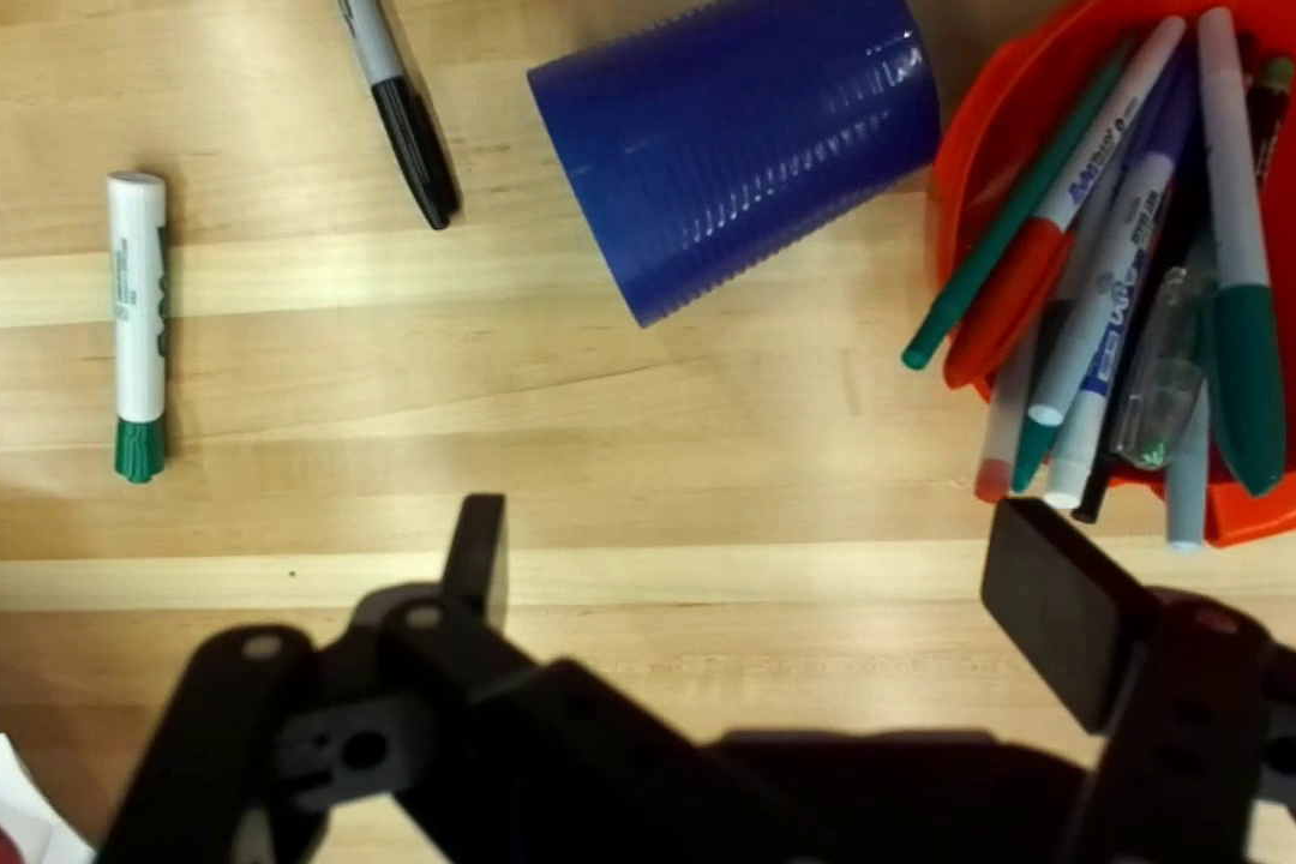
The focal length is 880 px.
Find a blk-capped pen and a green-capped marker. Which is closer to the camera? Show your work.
Blk-capped pen: at (401, 119), depth ≈ 28.8 cm
Green-capped marker: at (137, 318), depth ≈ 31.8 cm
Compare the depths: 28.8 < 31.8
Closer: blk-capped pen
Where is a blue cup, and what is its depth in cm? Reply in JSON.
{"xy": [741, 145], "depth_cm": 22.7}
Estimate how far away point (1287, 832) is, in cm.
37.0
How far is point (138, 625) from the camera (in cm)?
39.0
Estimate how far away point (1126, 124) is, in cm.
24.1
